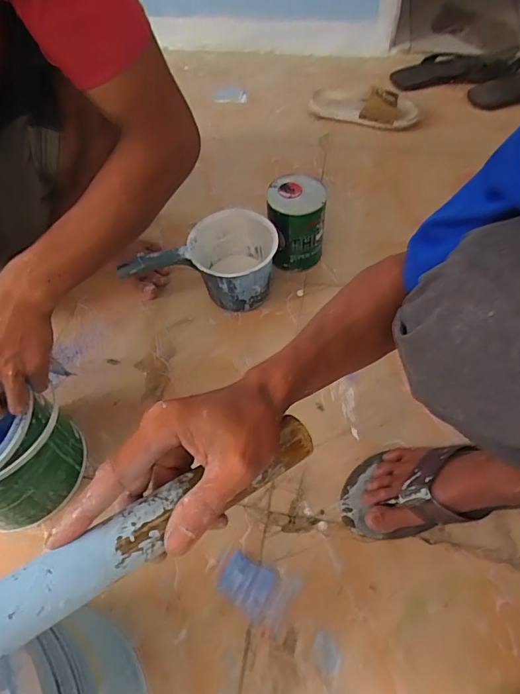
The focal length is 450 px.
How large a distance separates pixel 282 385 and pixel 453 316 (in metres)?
0.125

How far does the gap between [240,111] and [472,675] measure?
1169 mm

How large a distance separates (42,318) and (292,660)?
0.470m

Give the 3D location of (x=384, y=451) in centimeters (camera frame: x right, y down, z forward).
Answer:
(17.8, 14.8, 64.3)

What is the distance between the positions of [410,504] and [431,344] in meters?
0.352

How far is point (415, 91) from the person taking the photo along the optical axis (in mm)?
1103

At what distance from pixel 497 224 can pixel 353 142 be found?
0.856m

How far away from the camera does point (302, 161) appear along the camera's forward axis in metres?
1.019

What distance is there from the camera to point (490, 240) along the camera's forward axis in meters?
0.261

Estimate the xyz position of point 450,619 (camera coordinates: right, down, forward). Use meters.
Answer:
(0.227, 0.323, 0.536)

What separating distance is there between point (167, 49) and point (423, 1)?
67.7 cm

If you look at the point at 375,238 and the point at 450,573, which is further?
the point at 375,238

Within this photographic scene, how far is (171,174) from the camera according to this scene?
1.679ft

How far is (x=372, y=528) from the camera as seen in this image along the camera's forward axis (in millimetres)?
570

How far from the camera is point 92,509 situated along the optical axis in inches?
9.79

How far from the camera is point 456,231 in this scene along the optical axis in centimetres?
31.5

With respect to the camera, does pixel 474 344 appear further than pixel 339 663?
No

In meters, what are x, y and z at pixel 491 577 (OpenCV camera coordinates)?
(0.285, 0.285, 0.557)

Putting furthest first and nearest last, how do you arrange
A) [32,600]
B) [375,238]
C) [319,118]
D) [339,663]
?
1. [319,118]
2. [375,238]
3. [339,663]
4. [32,600]

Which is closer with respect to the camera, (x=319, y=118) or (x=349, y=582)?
(x=349, y=582)

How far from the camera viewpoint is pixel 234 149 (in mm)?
1050

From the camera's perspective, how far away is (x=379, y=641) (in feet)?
1.735

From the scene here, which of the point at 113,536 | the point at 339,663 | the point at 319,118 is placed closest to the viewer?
the point at 113,536
